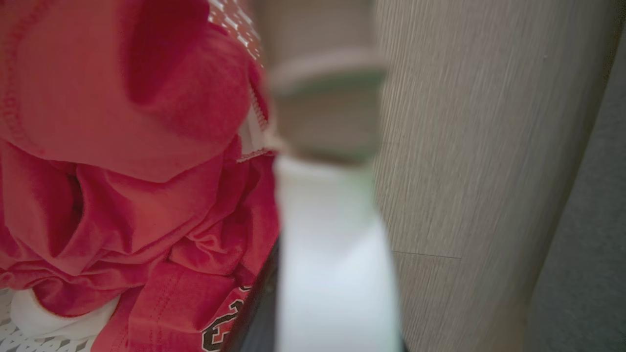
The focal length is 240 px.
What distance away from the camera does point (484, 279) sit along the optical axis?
0.199 meters

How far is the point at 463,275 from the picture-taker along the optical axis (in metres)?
0.201

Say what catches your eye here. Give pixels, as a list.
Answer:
- white handle (332, 254)

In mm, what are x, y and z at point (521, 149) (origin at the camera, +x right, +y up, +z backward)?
(152, 18, -172)

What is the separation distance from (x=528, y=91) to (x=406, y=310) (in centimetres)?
19.8

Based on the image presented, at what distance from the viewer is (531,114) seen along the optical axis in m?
0.166

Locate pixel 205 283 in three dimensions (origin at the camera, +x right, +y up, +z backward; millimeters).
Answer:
(-67, -68, -150)

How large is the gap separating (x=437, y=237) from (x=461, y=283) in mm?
49

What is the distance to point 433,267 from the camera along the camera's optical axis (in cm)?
20.2

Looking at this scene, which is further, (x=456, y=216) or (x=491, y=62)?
(x=456, y=216)

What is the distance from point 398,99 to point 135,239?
18.9cm

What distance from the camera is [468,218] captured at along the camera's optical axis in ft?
0.621

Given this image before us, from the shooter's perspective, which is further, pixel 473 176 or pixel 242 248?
pixel 473 176

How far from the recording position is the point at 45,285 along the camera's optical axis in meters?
0.135

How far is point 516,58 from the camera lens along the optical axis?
0.159 meters

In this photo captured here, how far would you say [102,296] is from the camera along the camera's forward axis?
0.146 m

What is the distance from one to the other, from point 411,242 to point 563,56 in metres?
0.167
